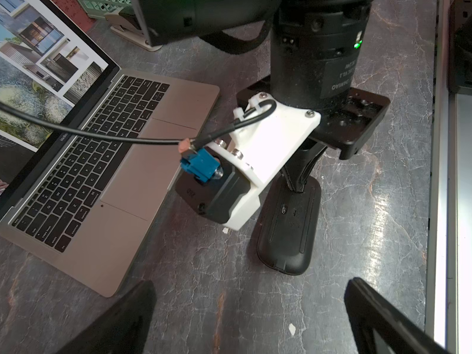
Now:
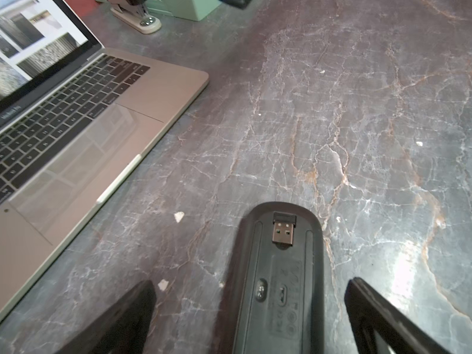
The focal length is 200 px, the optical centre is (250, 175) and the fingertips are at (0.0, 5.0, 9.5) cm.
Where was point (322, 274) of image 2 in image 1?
[317, 207]
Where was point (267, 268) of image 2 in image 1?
[288, 201]
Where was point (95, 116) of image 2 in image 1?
[139, 130]
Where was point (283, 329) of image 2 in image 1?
[294, 226]
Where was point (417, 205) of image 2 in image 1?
[366, 162]
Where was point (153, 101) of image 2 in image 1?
[181, 114]
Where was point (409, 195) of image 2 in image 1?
[362, 157]
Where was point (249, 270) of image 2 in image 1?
[277, 201]
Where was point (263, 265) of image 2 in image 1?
[285, 199]
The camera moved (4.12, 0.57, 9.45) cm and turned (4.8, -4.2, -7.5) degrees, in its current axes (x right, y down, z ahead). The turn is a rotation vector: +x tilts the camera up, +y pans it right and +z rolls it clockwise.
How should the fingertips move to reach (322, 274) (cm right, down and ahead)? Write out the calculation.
Match in image 1: (317, 207)
Lens distortion: small, but non-square pixels can throw off triangulation
Depth ≈ 11.9 cm
Right of the camera ≈ 4.3 cm
Down from the camera ≈ 5.5 cm
From the fingertips = (right, down, depth) − fingertips = (4.3, 5.5, 11.9) − (0.0, 5.0, 9.5) = (4.3, 0.5, 2.4) cm
Would the fingertips close on that exact spot? no
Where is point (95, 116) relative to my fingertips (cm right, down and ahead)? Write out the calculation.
Match in image 1: (139, 130)
Lens distortion: small
Without the rotation = (139, 130) rotated by (-4.8, 4.2, 7.5) degrees = (164, 136)
Shift in x = 164 − 95 = 69 px
Pixels from centre = 164 − 250 = -86 px
Depth = (focal length × move right − pixels from centre × move ahead) ÷ shift = (200 × 4.12 − (-86) × 9.45) ÷ 69 = (824 − (-812.7)) ÷ 69 = 1636.7 ÷ 69 = 23.7 cm
Right of the camera ≈ -18.5 cm
Down from the camera ≈ -6.6 cm
From the fingertips = (right, down, depth) − fingertips = (-18.5, -6.6, 23.7) − (0.0, 5.0, 9.5) = (-18.5, -11.6, 14.2) cm
Would the fingertips close on that exact spot? no
